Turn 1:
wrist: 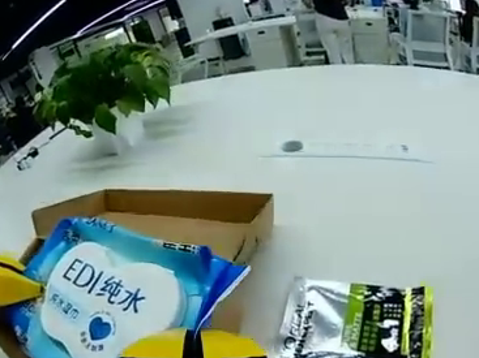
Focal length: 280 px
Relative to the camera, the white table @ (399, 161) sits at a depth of 403 mm.
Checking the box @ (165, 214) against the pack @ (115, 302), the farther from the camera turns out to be the box.
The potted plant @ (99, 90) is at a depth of 558 mm.
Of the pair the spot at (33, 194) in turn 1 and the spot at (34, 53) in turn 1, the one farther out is the spot at (34, 53) in turn 1.
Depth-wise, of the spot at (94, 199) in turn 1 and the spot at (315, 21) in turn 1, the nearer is the spot at (94, 199) in turn 1.
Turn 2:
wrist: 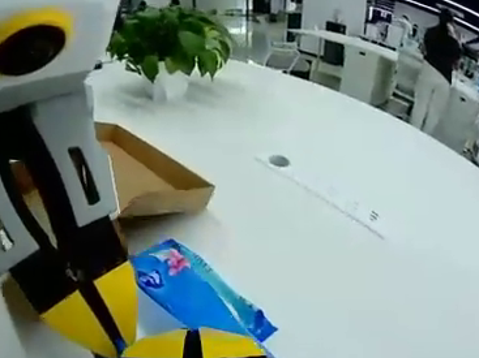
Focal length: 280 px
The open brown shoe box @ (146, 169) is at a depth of 465 mm.
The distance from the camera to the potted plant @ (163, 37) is 636 mm.
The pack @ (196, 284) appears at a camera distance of 157 mm.
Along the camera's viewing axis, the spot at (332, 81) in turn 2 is 3914 mm out.
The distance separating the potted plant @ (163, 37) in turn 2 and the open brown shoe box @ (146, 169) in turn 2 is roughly 401 mm.
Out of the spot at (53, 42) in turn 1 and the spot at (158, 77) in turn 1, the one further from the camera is the spot at (53, 42) in turn 1.
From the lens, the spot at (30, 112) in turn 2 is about 84 mm away.
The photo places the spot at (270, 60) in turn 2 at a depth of 2735 mm.
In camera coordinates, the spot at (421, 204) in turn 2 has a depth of 475 mm.
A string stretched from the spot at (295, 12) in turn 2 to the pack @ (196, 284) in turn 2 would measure 6124 mm.
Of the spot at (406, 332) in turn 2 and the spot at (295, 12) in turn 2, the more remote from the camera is the spot at (295, 12) in turn 2.
